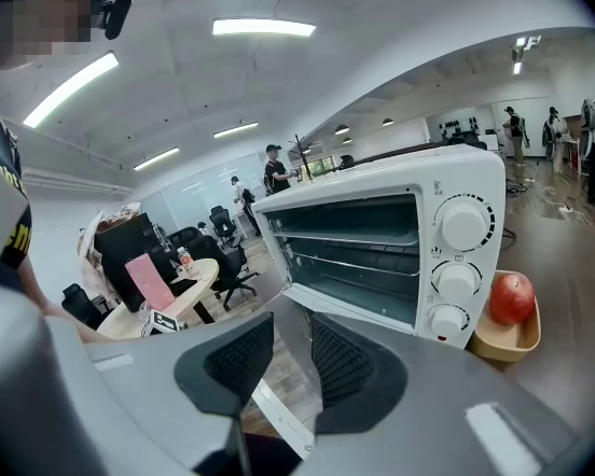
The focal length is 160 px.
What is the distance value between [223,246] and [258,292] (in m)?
4.337

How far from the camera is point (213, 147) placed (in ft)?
13.915

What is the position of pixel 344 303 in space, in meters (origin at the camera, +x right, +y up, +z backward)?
(0.095, -0.133, -0.311)

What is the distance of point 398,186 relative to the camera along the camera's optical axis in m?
0.135

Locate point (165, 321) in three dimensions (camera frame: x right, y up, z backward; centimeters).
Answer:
(-27.9, -17.9, -26.8)

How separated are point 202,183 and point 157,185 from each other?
1.404 m

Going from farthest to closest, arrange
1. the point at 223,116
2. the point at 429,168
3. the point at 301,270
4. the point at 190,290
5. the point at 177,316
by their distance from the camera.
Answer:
1. the point at 223,116
2. the point at 190,290
3. the point at 177,316
4. the point at 301,270
5. the point at 429,168

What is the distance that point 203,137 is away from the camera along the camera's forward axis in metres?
4.011

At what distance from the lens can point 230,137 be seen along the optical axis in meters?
4.336

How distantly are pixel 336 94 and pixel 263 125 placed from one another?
2865 mm

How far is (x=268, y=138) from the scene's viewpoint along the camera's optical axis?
4785 millimetres

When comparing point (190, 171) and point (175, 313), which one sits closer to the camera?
point (175, 313)

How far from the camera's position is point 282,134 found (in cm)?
490.1

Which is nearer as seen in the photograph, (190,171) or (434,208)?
(434,208)

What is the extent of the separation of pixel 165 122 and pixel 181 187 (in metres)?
1.938

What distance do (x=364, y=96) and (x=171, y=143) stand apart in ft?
16.464

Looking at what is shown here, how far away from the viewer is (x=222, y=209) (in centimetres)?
409.4

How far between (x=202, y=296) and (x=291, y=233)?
64.1cm

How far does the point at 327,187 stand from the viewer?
196 millimetres

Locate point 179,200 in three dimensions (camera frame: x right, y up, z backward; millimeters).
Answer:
(-3585, 1113, -4234)

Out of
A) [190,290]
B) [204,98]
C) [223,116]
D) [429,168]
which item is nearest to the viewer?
[429,168]

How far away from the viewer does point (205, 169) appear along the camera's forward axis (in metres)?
4.315

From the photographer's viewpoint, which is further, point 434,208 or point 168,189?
point 168,189
